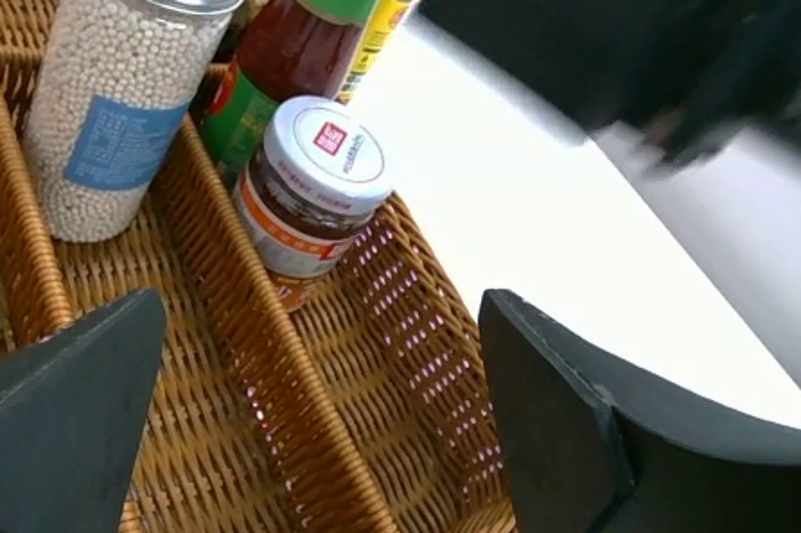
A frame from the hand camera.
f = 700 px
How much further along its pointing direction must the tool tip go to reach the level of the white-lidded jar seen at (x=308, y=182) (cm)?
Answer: 11
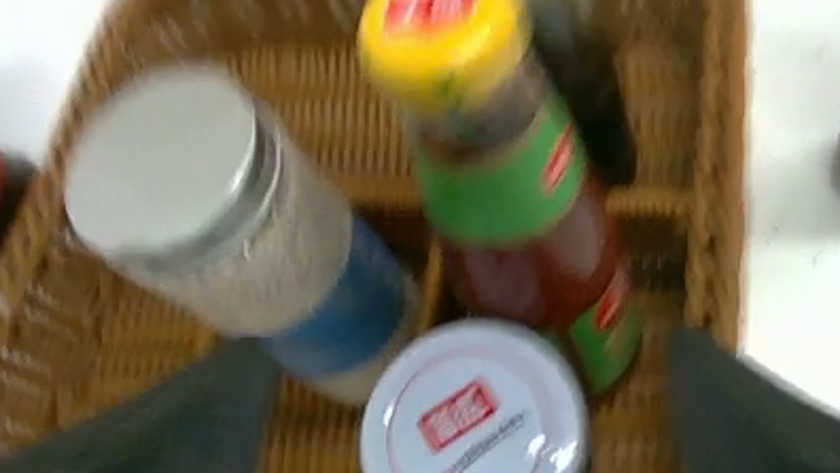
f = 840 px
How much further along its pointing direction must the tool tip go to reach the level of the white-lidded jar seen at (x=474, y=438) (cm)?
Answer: 2
